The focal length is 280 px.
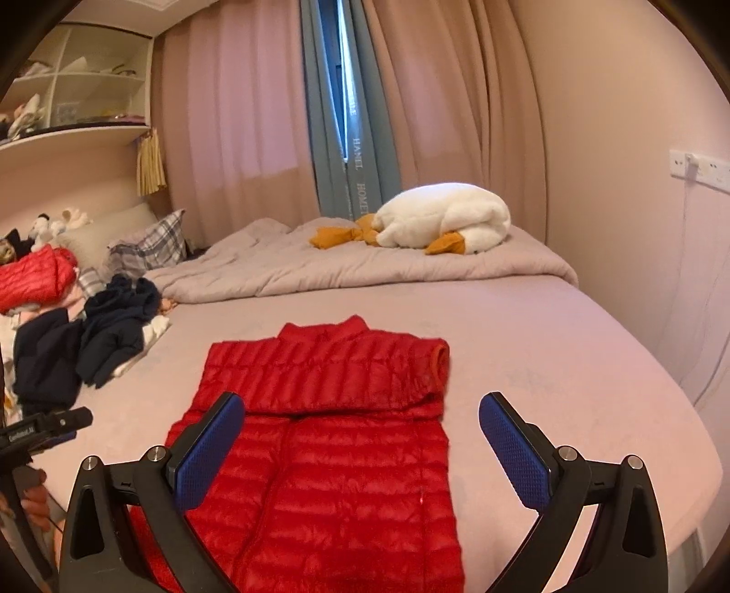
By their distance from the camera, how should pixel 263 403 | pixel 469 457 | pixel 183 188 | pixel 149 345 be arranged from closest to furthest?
pixel 469 457 → pixel 263 403 → pixel 149 345 → pixel 183 188

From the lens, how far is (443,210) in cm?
81.9

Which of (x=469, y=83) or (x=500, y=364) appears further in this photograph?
(x=469, y=83)

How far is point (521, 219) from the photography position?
4.417ft

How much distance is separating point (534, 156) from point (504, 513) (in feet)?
5.349

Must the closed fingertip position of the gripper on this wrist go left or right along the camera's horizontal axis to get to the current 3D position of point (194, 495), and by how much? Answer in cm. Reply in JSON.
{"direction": "left", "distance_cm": 5.2}

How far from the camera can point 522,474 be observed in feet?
0.226

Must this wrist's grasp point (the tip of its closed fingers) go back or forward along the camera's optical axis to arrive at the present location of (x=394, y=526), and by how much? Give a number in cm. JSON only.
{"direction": "forward", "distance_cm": 9.6}

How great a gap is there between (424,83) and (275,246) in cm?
114.7

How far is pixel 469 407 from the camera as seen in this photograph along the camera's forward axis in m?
0.378

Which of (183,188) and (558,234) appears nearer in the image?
(558,234)

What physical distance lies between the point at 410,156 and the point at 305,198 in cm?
61.3

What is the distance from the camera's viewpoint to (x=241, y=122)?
1.249 m

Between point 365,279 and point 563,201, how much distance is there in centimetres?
118.3

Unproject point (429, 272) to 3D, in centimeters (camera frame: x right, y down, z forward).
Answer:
(19.1, -12.3, 80.6)

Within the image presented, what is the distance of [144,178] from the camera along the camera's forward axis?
1.214m

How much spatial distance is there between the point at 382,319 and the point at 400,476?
1.342ft

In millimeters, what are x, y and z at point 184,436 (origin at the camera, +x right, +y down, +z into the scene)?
(-59, 40, 73)

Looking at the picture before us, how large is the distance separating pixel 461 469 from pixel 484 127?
1517 mm

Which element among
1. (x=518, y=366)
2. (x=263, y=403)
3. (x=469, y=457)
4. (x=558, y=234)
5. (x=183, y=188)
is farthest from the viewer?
(x=183, y=188)

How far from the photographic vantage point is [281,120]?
4.091ft

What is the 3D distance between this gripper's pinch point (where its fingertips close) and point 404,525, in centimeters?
20.5

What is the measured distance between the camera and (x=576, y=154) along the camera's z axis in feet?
2.888

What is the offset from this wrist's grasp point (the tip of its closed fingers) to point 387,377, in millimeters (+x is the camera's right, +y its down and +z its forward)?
(30, 51, 250)

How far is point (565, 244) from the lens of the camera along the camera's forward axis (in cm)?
118.1

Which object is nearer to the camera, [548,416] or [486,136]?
[548,416]

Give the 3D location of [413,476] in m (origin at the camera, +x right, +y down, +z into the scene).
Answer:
(0.055, 0.181, 0.273)
